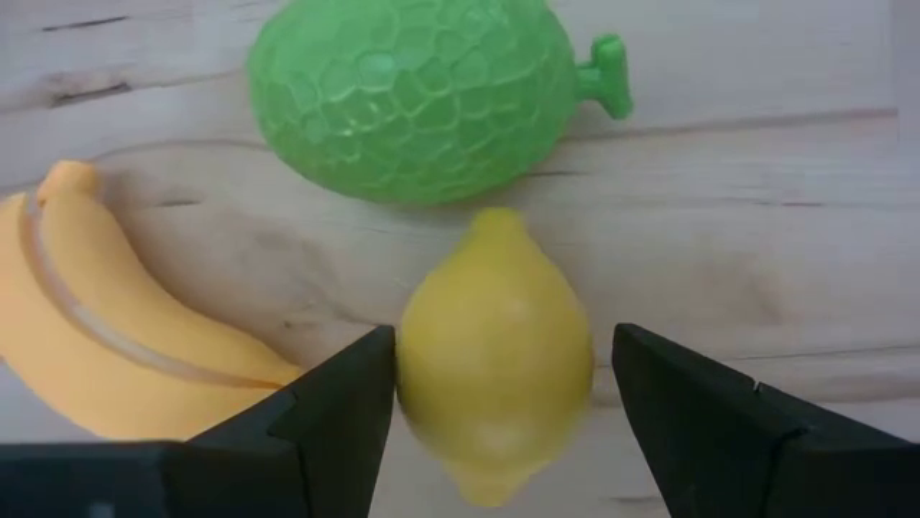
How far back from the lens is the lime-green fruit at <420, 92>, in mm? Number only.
83
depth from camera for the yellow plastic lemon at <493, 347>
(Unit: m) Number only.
0.089
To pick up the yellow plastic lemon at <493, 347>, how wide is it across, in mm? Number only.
44
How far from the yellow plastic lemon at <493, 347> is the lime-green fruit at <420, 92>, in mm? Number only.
49
